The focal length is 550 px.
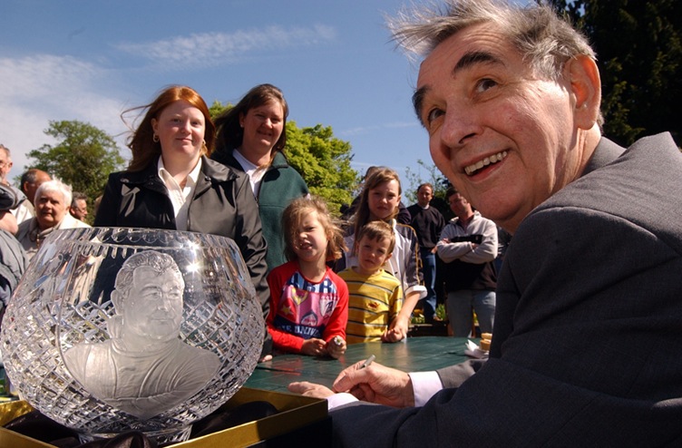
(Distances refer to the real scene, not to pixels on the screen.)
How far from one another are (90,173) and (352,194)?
35243mm

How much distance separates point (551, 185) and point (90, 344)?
37.5 inches

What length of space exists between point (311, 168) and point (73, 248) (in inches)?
1361

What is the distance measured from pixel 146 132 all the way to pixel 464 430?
2734 mm

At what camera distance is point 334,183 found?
120 feet

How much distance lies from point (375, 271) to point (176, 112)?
192 centimetres

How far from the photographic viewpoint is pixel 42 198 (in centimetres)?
493

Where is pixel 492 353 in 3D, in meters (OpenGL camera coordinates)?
(0.26, -0.22, -0.94)

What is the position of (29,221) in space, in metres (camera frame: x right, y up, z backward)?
(-2.93, 0.02, -5.22)

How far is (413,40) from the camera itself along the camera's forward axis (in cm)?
144

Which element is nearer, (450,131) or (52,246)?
(52,246)

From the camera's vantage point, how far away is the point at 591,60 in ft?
4.24

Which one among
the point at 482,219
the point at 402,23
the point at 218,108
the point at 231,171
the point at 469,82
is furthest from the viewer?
the point at 218,108

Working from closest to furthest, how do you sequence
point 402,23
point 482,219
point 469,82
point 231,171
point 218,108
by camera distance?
point 469,82 < point 402,23 < point 231,171 < point 482,219 < point 218,108

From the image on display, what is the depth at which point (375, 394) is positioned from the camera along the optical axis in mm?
1356

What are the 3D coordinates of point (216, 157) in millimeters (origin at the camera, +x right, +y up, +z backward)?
(-848, 453, -3771)

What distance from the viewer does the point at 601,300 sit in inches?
28.5

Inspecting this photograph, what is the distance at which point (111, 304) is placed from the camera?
2.16 feet

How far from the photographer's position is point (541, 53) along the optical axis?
1.23 m

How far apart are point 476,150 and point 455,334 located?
4.96m

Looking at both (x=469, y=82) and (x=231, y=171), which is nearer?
(x=469, y=82)

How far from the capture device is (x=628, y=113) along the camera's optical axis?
1848cm

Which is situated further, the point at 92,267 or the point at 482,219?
the point at 482,219
